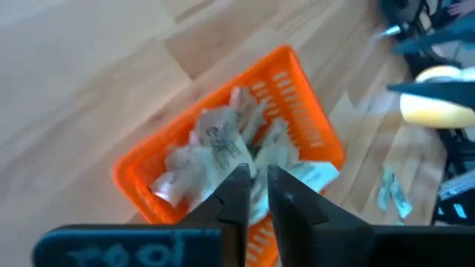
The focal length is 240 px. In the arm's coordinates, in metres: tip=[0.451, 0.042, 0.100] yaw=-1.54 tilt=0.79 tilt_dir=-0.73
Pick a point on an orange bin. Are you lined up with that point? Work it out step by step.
Orange bin: at (274, 78)
Spot straight below the gripper: (198, 179)
Gap right in the picture ≈ 0.064 m
Gap up in the picture ≈ 0.084 m
Picture right, in the arm's axes = (cos(yaw), sin(yaw)) = (cos(-1.54), sin(-1.54)) = (0.031, -1.000)
Picture up, in the arm's axes = (-sin(yaw), cos(yaw)) = (1.000, 0.031)
Move = gap right · picture right + gap up · picture up = 0.064 · (0.031, -1.000) + 0.084 · (1.000, 0.031) = (0.086, -0.061) m
Goal = tip + move = (0.451, 0.042) + (0.086, -0.061) = (0.537, -0.019) m
Distance to move = √(0.086² + (-0.061)²) = 0.105 m
Lined up (within 0.02 m)? 0.105 ≥ 0.02, so no
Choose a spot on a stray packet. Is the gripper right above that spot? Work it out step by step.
Stray packet: at (388, 174)
Spot straight below the gripper: (198, 179)
Gap right in the picture ≈ 0.332 m
Gap up in the picture ≈ 0.008 m
Picture right, in the arm's axes = (cos(yaw), sin(yaw)) = (cos(-1.54), sin(-1.54)) = (0.031, -1.000)
Picture up, in the arm's axes = (-sin(yaw), cos(yaw)) = (1.000, 0.031)
Move = gap right · picture right + gap up · picture up = 0.332 · (0.031, -1.000) + 0.008 · (1.000, 0.031) = (0.018, -0.332) m
Goal = tip + move = (0.451, 0.042) + (0.018, -0.332) = (0.469, -0.290) m
Distance to move = √(0.018² + (-0.332)²) = 0.332 m
Lined up (within 0.02 m)? 0.332 ≥ 0.02, so no
